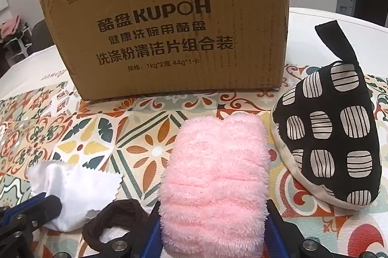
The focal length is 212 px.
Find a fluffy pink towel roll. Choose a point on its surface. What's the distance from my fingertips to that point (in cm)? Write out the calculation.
Where the fingertips would meet: pixel (216, 207), depth ≈ 12.9 cm
Fluffy pink towel roll: pixel (214, 180), depth ≈ 9.7 cm
Forward = object depth − fingertip depth = 9.7 − 12.9 = -3.2 cm
Right of the fingertips ≈ -0.1 cm
Down from the fingertips ≈ -2.2 cm
Total distance = √(forward² + right² + down²) = √((-3.2)² + (-0.1)² + (-2.2)²) = 3.9 cm
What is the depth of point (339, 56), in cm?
8.6
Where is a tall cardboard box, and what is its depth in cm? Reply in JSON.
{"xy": [176, 30], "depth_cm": 15.5}
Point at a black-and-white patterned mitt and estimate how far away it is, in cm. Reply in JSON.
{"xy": [331, 136], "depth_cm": 10.9}
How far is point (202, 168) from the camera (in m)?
0.102
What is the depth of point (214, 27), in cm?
15.2
